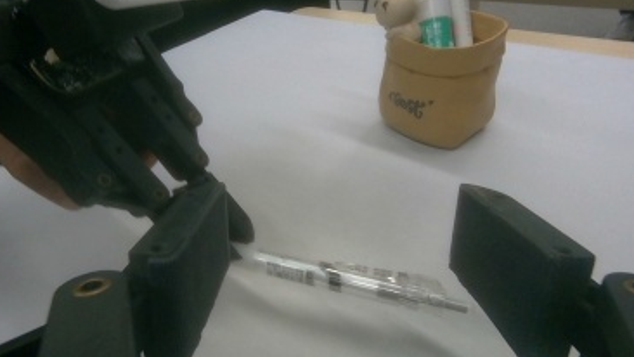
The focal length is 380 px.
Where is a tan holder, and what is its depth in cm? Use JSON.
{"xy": [437, 82], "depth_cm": 24.4}
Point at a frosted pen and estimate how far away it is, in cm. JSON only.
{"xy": [413, 290], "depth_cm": 16.5}
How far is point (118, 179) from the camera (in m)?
0.150
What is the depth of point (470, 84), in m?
0.242
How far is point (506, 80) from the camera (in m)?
0.343
